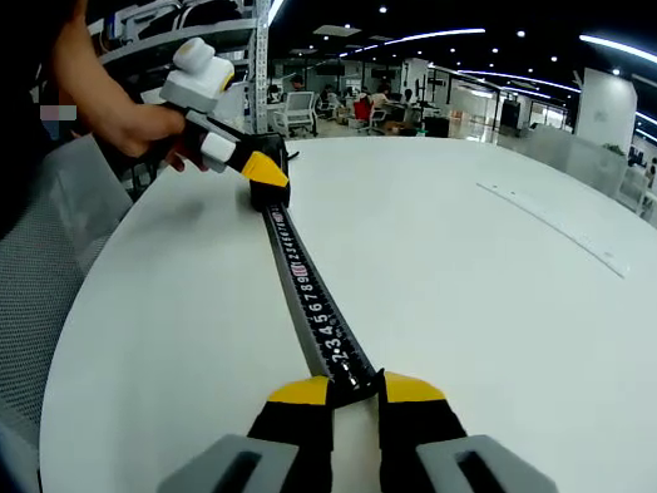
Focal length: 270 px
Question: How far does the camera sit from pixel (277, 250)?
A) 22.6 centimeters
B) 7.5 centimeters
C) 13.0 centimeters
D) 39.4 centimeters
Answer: A)

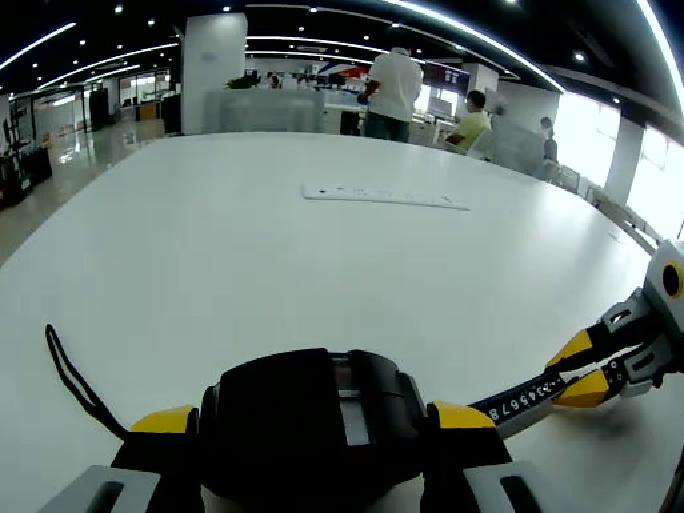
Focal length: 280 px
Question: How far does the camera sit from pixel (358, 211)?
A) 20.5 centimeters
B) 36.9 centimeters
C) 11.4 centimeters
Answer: B)

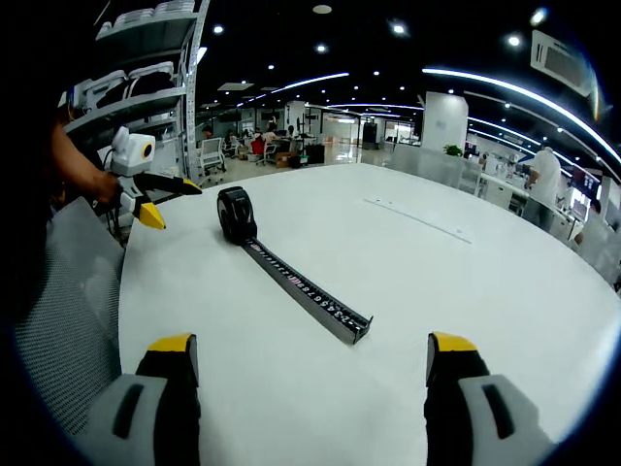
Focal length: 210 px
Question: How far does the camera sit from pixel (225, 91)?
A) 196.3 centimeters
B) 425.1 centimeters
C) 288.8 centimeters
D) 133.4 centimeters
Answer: B)

